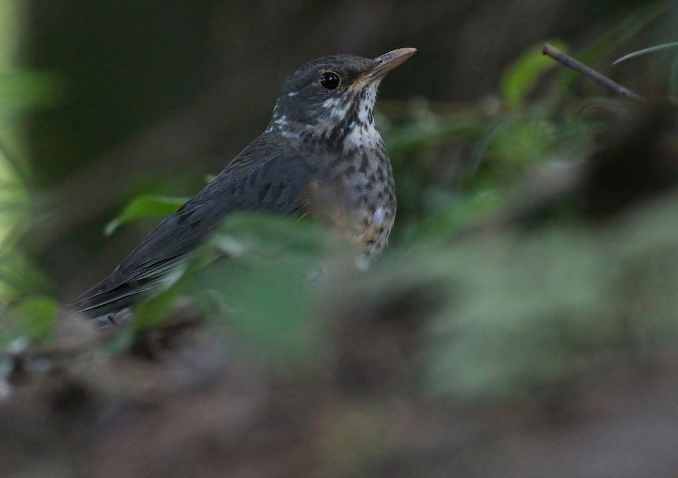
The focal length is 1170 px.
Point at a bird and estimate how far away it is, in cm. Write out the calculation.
Position in the image: (281, 178)
Opposite edges: (83, 314), (414, 50)
Size in the image = √((414 − 83)² + (314 − 50)²) = 423 px
True size ≈ 18.3 cm
Depth = focal length × true size ÷ size in the image = 1170 × 18.3 ÷ 423 = 50.6 cm
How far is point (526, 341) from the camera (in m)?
0.285
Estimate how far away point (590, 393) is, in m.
0.279
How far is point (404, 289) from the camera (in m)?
0.308
